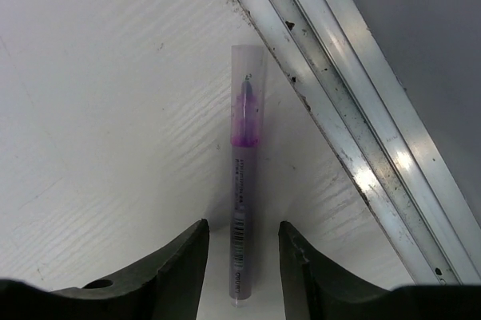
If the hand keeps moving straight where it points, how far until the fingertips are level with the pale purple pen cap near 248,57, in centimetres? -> 4.0 cm
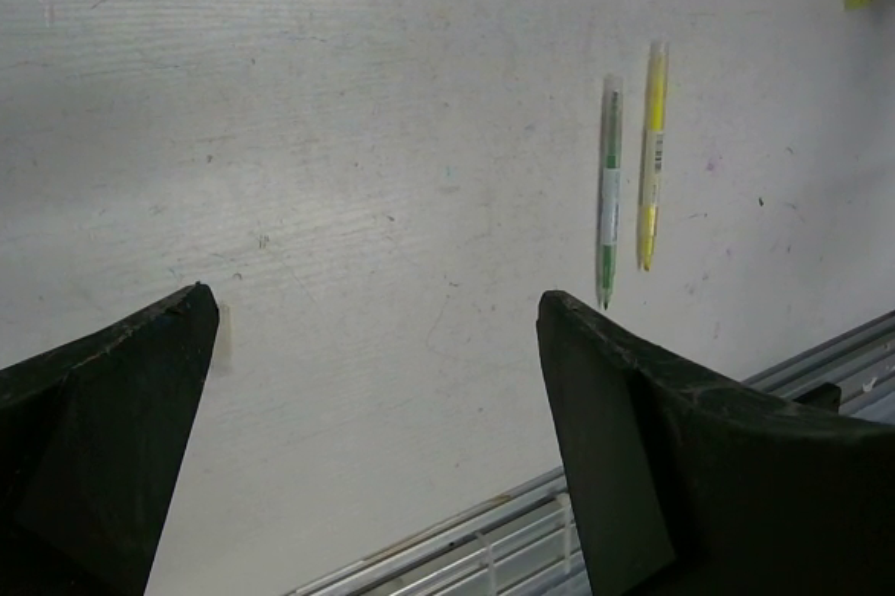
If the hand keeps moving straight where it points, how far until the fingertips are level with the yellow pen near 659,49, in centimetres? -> 23.8 cm
